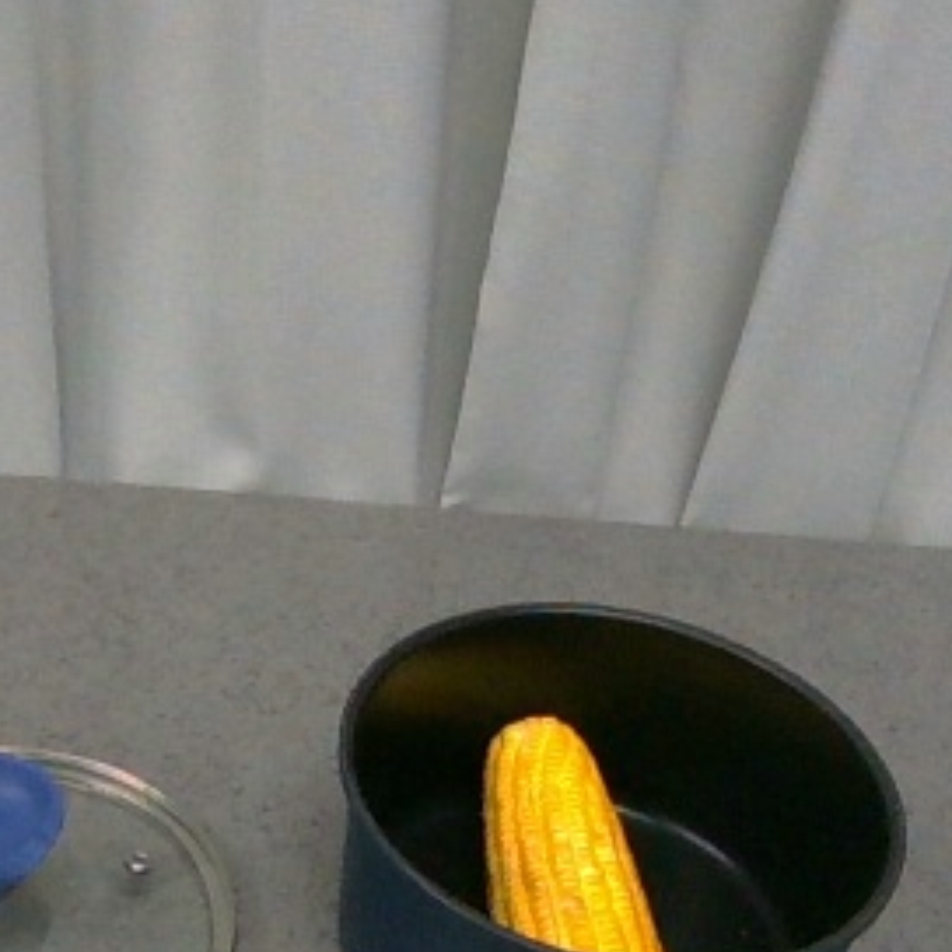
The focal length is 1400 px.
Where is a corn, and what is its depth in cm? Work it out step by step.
Pixel: (565, 880)
Edges: (491, 876), (620, 833)
Span in the image = sqrt((620 - 491)**2 + (876 - 833)**2) = 136 px
Actual span ~ 4.1 cm
Distance = focal length * actual span / span in the image = 1400 * 4.1 / 136 = 42.2 cm
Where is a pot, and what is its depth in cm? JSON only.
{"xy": [761, 810], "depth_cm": 48.2}
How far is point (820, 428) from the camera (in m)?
0.68
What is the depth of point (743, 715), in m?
0.48
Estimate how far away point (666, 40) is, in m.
0.58
